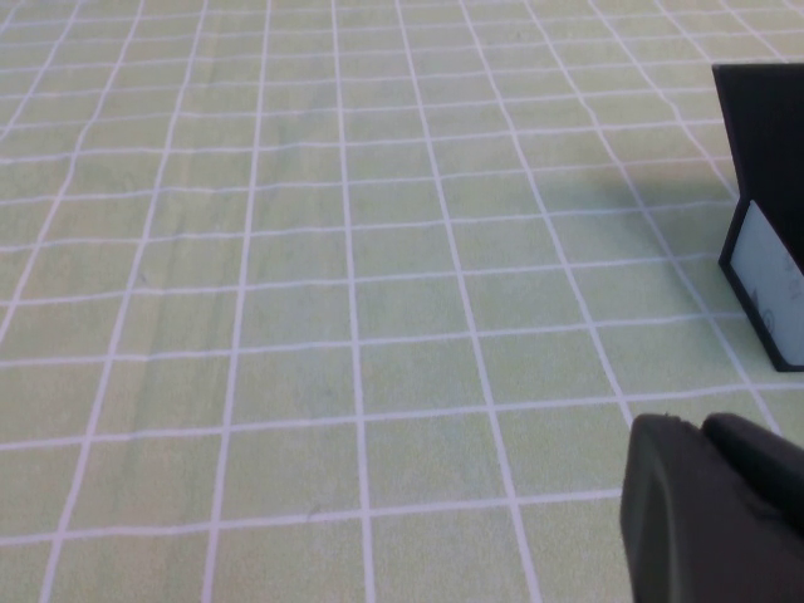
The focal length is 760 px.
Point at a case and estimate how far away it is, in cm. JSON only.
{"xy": [765, 189], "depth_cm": 30.6}
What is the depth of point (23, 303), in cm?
34.3
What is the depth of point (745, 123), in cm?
30.8
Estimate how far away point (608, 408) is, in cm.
29.0
